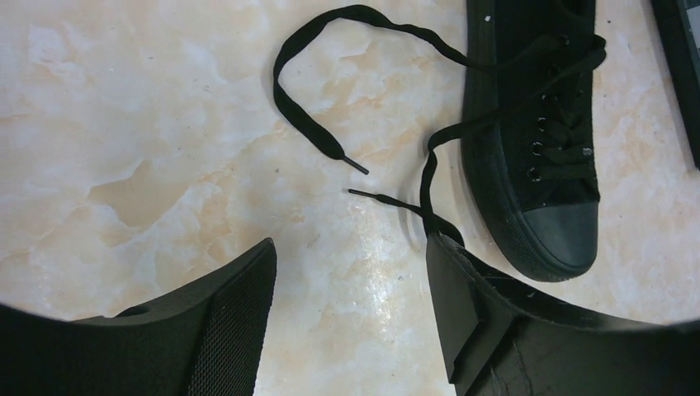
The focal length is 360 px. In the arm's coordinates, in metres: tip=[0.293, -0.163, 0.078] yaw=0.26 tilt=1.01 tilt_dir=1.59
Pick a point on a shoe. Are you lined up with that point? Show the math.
Shoe: pixel (562, 49)
Spot straight below the gripper: (316, 241)
Error right in the image ≈ 0.127 m
Error up in the image ≈ 0.112 m
Image right, in the arm's axes = (cos(yaw), sin(yaw)) = (cos(0.26), sin(0.26)) = (0.966, 0.257)
Image up, in the arm's axes = (-sin(yaw), cos(yaw)) = (-0.257, 0.966)
Move = error right × image right + error up × image up = 0.127 × (0.966, 0.257) + 0.112 × (-0.257, 0.966) = (0.094, 0.141) m
Goal = tip + move = (0.293, -0.163) + (0.094, 0.141) = (0.387, -0.022) m
Distance to move = √(0.094² + 0.141²) = 0.169 m
Lined up (within 0.02 m)? 0.169 ≥ 0.02, so no
